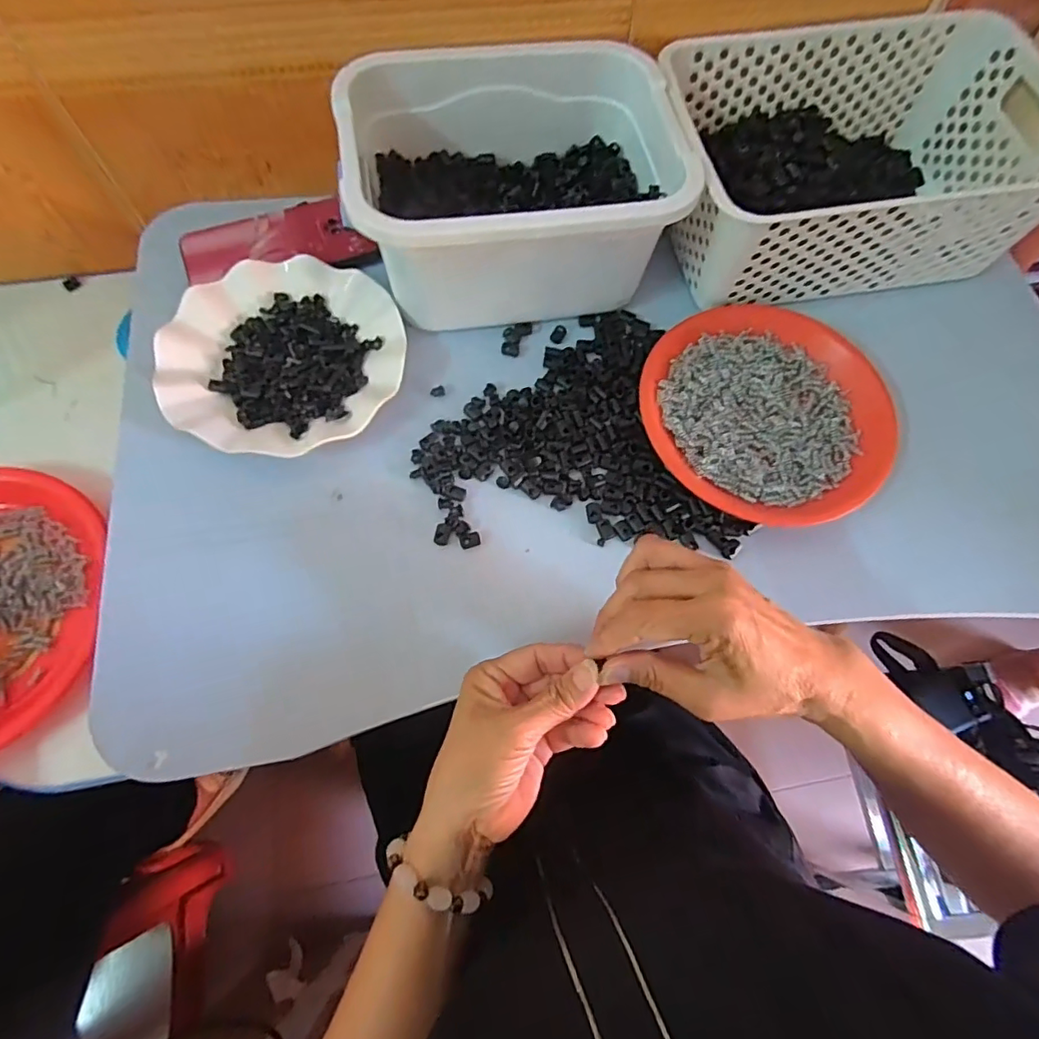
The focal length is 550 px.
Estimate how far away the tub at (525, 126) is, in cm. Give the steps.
Opposite edges: (338, 185), (703, 185)
Physical size ≈ 29.8 cm
Apparent size = 703 - 338 = 365 px
Distance = focal length × physical size / apparent size = 550 × 29.8 / 365 = 44.9 cm
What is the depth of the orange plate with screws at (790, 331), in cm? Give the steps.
Opposite edges: (640, 415), (897, 415)
Physical size ≈ 20.8 cm
Apparent size = 897 - 640 = 257 px
Distance = focal length × physical size / apparent size = 550 × 20.8 / 257 = 44.5 cm
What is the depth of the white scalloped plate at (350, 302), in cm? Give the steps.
Opposite edges: (153, 353), (407, 353)
Physical size ≈ 20.3 cm
Apparent size = 407 - 153 = 254 px
Distance = focal length × physical size / apparent size = 550 × 20.3 / 254 = 44.0 cm
